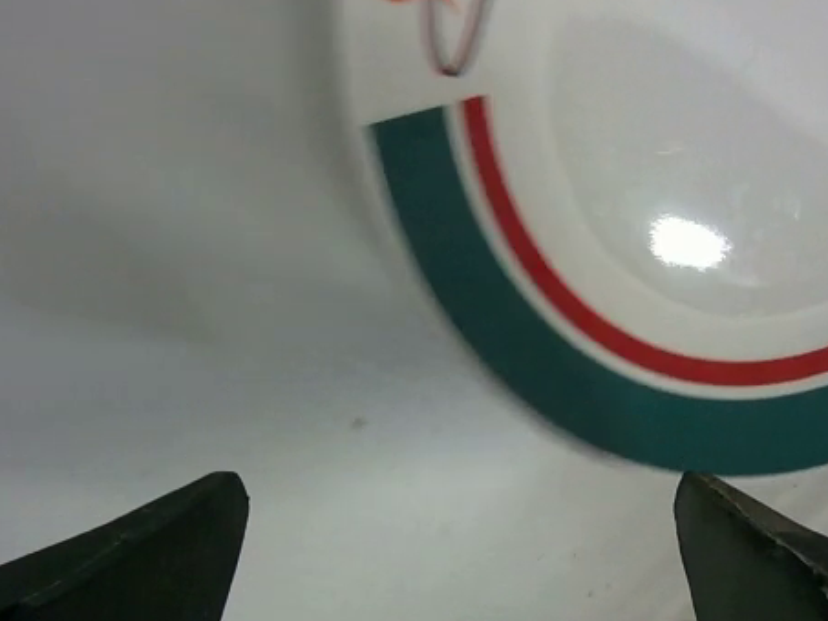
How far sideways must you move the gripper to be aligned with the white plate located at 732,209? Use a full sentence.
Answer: Measured sideways from the fingers, the position of the white plate located at 732,209 is 0.064m right.
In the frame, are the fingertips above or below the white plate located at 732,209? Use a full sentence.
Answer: In the frame, the fingertips are below the white plate located at 732,209.
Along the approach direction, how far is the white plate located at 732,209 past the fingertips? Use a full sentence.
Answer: The approach depth from the fingertips to the white plate located at 732,209 is about 0.060m.
